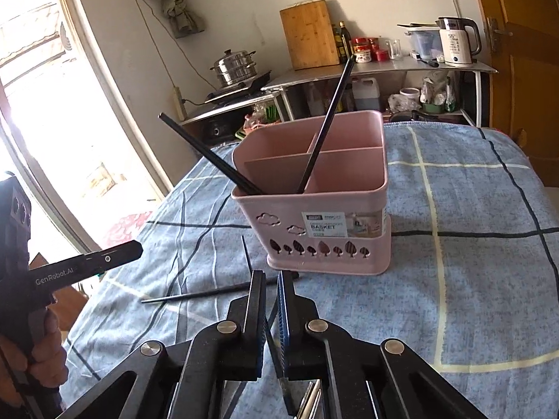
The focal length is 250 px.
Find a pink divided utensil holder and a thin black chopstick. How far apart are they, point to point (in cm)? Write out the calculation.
Pink divided utensil holder: at (334, 227), depth ~ 21.7 cm
Thin black chopstick: at (245, 184), depth ~ 24.8 cm
Gap in the image plane ~ 9.3 cm
Depth gap = 24.8 - 21.7 = 3.1 cm
Total distance = sqrt(gap in the image plane**2 + depth gap**2) = sqrt(9.3**2 + 3.1**2) = 9.8 cm
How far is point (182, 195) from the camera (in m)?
0.53
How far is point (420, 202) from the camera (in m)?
0.28
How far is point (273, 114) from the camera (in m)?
1.28
